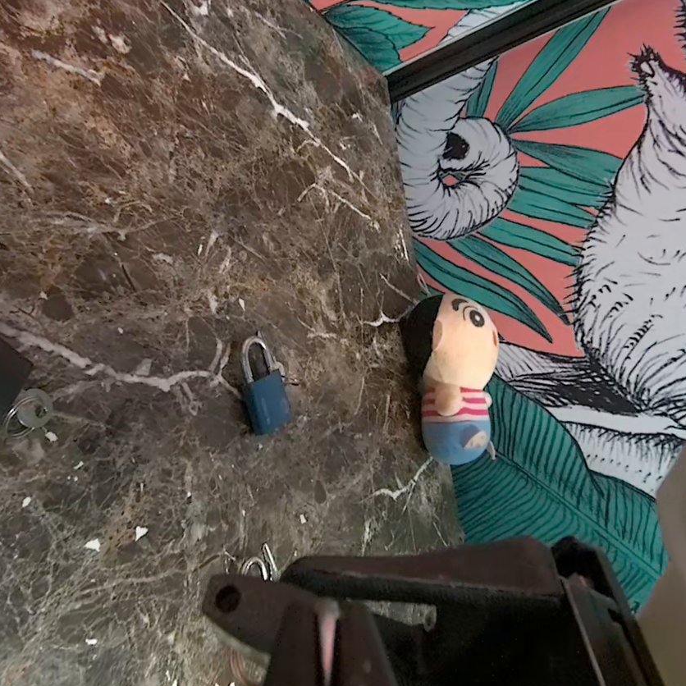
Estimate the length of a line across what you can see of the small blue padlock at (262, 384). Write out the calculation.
Physical size ≈ 6.8 cm
Endpoints: (251, 337), (274, 432)
Size in the image = √((274 - 251)² + (432 - 337)²) = 98 px
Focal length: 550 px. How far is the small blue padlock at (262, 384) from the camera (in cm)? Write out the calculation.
Distance from the camera = focal length · physical size / size in the image = 550 · 6.8 / 98 = 38.2 cm
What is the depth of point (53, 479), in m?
0.262
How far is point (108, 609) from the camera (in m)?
0.272
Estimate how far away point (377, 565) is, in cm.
15.2
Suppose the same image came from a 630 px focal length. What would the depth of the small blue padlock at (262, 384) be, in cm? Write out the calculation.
Distance from the camera = focal length · physical size / size in the image = 630 · 6.8 / 98 = 43.7 cm
